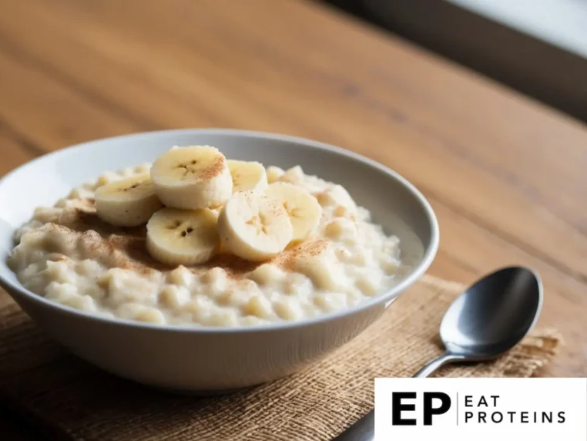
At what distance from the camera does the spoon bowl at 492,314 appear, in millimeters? I'd say 533 millimeters.
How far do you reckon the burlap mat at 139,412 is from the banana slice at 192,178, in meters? I'd say 0.085 meters.
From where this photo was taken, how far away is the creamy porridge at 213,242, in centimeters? The camera is 48.7 centimeters from the creamy porridge at 213,242.
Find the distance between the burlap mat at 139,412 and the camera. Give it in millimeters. The depth is 473 millimeters.
